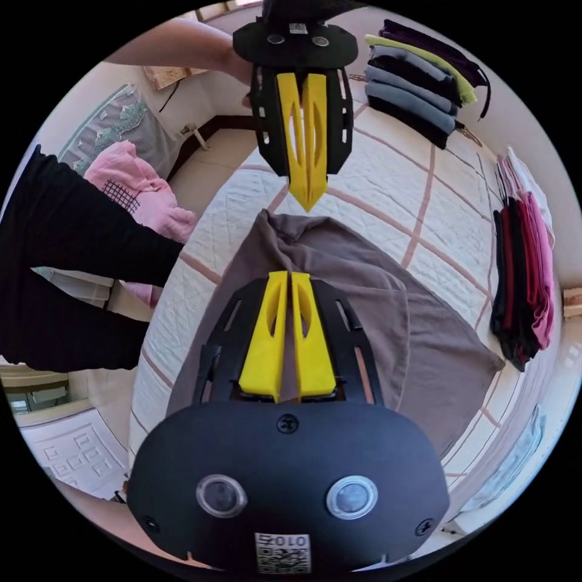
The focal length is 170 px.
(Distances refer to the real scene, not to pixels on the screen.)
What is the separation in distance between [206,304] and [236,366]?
187 millimetres

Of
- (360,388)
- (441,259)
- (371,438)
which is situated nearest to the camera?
(371,438)

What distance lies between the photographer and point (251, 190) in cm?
23.7

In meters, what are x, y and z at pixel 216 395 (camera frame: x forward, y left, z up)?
(0.057, 0.030, -0.039)

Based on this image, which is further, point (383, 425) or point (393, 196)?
point (393, 196)

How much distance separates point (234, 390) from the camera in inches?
2.41

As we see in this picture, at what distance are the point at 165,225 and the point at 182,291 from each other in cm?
49.5

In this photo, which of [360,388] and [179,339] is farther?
[179,339]

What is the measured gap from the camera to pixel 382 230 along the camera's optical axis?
0.215 meters

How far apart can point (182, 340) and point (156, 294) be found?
20.30 inches

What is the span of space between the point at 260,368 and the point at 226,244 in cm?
21.2

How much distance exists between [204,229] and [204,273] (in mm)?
75

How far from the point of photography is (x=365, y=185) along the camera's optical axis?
223mm

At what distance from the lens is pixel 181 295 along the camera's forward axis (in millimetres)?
230

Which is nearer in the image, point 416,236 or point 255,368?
point 255,368

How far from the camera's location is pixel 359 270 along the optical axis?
201 millimetres

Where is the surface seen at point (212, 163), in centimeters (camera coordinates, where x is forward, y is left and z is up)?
(101.8, 63.6, 106.4)

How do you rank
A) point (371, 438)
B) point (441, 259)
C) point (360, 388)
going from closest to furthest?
point (371, 438)
point (360, 388)
point (441, 259)

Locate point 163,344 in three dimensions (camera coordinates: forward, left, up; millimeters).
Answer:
(228, 214, -79)

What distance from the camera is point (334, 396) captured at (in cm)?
6.1

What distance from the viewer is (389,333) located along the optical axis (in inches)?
7.66

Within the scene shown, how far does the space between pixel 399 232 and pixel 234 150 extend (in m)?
1.483

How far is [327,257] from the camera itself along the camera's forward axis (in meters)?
0.207
